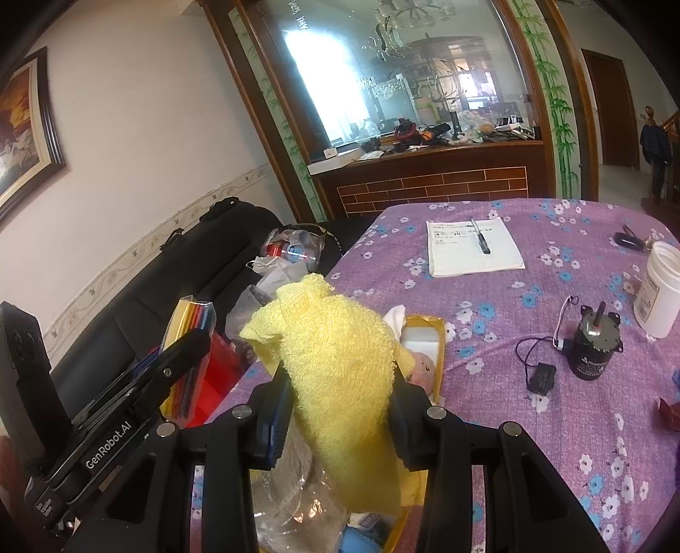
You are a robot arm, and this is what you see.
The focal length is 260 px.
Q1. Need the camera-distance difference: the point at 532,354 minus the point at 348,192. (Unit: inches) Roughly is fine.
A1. Roughly -44 in

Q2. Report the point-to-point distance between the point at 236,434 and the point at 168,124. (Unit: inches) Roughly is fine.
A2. Roughly 66 in

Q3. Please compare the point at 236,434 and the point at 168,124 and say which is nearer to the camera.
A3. The point at 236,434

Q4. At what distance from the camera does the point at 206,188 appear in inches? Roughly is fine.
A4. Roughly 52 in

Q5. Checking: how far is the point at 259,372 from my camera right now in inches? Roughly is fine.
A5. Roughly 15 in

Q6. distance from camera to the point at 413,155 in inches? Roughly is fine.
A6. Roughly 40 in

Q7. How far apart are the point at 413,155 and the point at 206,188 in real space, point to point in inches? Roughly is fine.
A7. Roughly 46 in

